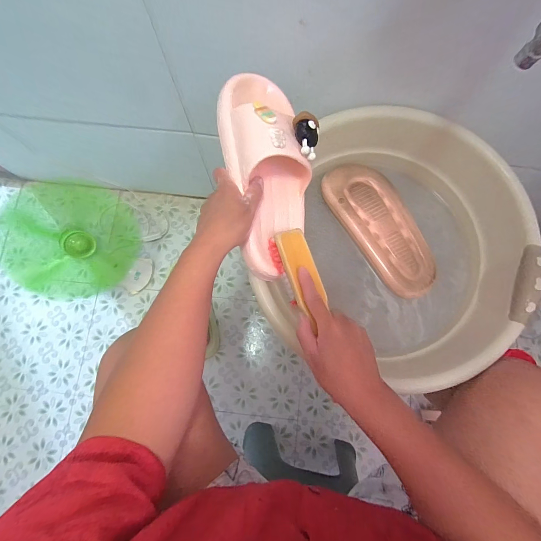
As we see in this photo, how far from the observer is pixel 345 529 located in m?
0.281

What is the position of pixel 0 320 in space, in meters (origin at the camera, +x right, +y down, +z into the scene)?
(-0.775, 0.143, 0.801)

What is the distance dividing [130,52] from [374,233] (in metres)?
0.562

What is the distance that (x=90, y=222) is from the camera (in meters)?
0.831

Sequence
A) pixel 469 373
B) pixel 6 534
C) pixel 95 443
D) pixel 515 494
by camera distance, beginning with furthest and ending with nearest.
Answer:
pixel 469 373, pixel 515 494, pixel 95 443, pixel 6 534

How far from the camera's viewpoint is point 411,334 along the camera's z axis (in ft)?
1.528

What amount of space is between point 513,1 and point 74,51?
672 millimetres

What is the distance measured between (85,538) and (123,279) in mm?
678

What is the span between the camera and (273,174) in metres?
0.376

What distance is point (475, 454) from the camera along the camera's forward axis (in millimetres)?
321

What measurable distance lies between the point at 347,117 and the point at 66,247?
583 mm

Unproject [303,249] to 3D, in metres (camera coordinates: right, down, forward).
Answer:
(0.042, -0.027, 0.361)

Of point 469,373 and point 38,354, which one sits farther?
point 38,354

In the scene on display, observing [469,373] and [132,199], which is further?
[132,199]

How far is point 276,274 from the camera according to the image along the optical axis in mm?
367

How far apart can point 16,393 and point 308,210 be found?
3.031 ft

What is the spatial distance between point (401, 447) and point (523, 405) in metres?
0.175

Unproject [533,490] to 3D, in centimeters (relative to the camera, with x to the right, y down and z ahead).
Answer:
(27.2, 22.7, 28.9)

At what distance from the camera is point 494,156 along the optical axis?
16.57 inches

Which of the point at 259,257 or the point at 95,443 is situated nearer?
the point at 95,443

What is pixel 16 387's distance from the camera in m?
0.769

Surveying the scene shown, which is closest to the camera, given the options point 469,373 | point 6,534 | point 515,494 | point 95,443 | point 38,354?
point 6,534

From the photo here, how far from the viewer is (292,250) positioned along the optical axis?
35.5 cm
